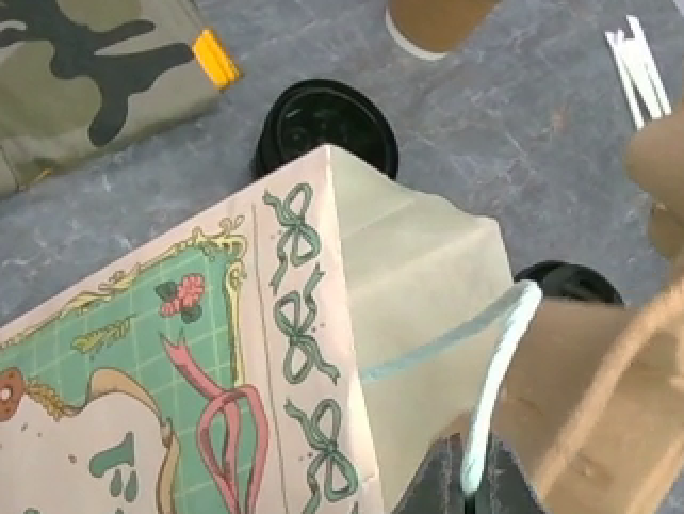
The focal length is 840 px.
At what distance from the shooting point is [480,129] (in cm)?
69.0

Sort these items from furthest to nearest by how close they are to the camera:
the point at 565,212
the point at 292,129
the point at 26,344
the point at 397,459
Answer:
the point at 565,212
the point at 292,129
the point at 26,344
the point at 397,459

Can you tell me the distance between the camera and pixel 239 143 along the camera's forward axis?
1.954 feet

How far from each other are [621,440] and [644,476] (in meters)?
0.014

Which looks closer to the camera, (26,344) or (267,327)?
(267,327)

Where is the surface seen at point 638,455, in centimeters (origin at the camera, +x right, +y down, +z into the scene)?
(9.6, 6.4, 25.5)

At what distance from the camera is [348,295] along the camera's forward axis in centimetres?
23.8

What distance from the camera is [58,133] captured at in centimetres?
51.7

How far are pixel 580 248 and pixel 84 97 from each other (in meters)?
0.381

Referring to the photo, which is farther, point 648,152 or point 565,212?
point 565,212

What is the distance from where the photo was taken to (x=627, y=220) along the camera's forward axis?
2.323 feet

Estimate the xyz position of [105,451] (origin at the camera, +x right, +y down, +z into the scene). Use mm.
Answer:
(-73, 61, 270)

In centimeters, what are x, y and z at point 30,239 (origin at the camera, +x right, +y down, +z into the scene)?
(-17.4, -0.8, 51.2)

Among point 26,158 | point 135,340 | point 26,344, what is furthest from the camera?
point 26,158

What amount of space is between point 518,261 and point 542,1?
29.8 centimetres

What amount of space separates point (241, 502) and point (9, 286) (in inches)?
12.33

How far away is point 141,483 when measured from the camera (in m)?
0.254

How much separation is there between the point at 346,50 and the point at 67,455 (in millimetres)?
459

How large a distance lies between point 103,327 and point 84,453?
42 millimetres

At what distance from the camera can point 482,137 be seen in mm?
687

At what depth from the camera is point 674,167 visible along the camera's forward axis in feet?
0.751

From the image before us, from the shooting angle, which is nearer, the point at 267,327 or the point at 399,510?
the point at 399,510

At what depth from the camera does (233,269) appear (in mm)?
258
